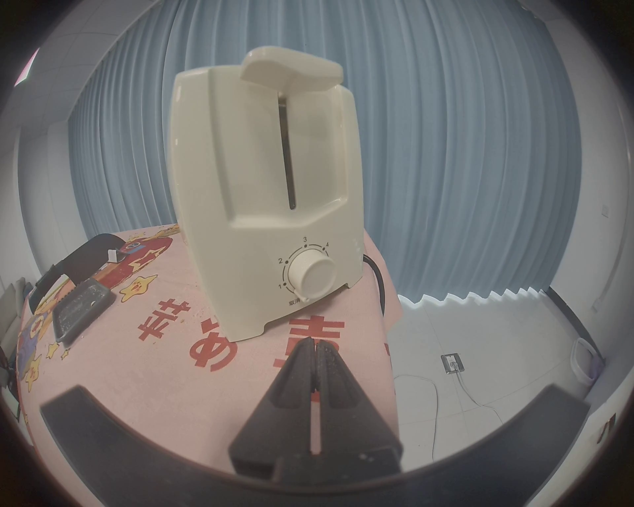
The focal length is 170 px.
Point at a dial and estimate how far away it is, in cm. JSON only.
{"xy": [311, 275], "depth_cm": 10.0}
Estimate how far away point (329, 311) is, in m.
0.132
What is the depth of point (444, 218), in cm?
80.0
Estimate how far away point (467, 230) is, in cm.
80.1
